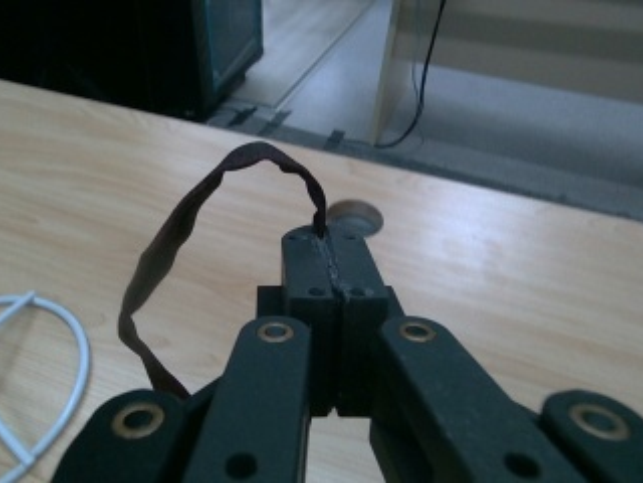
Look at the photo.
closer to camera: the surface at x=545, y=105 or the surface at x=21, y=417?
The surface at x=21, y=417
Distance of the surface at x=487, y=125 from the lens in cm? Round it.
~183 cm
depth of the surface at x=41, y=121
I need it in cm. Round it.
~45 cm
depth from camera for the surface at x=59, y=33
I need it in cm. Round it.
~133 cm
